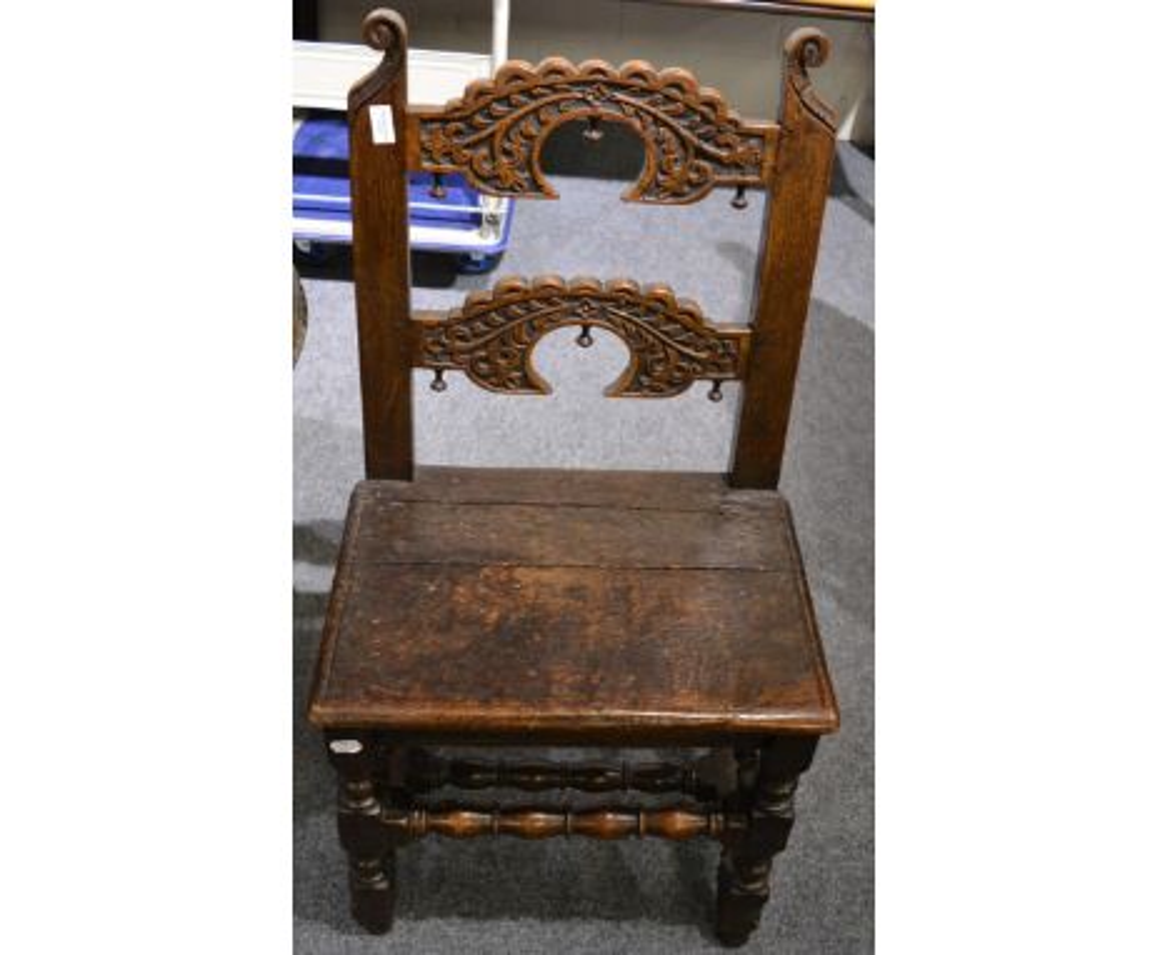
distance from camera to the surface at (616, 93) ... 1.53 meters
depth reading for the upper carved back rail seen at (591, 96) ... 1.53 meters
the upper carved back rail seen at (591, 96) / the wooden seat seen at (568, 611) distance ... 0.46 meters
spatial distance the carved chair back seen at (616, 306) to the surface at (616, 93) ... 0.21 meters
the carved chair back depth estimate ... 1.64 meters
